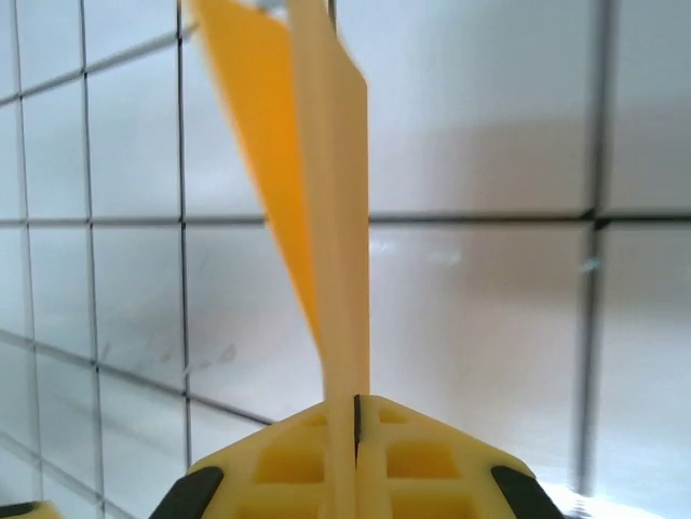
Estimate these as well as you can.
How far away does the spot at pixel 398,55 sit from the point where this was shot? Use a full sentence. Relative to the camera, the spot at pixel 398,55 sits at a depth of 16 cm.
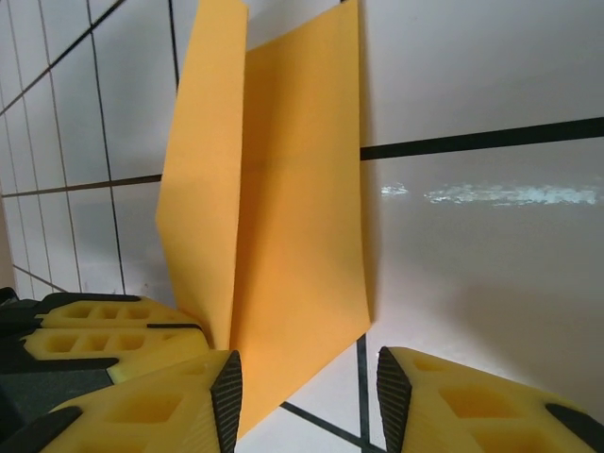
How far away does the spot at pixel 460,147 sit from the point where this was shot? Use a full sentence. Relative to the camera, the spot at pixel 460,147 sits at a depth of 9 cm.
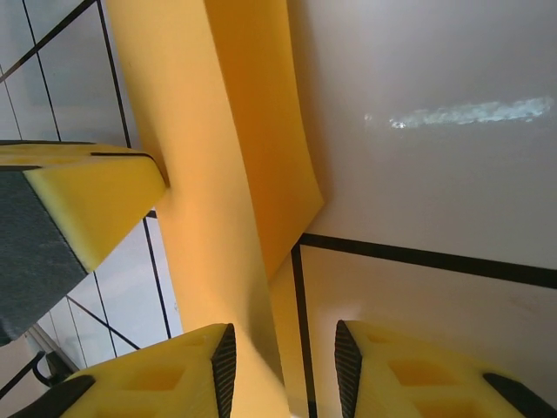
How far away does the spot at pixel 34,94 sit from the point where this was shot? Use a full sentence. Relative to the camera, the spot at pixel 34,94 sits at a depth of 24 cm.
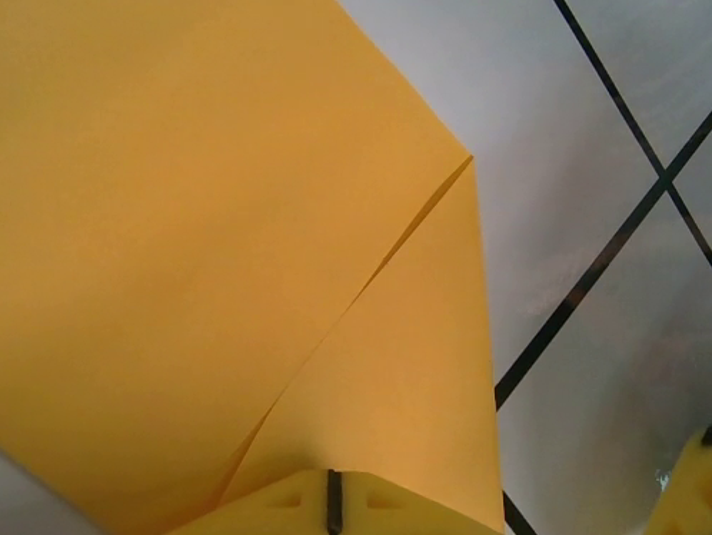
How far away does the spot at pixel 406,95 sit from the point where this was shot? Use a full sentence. Relative to the camera, the spot at pixel 406,95 sits at a depth of 12 cm.
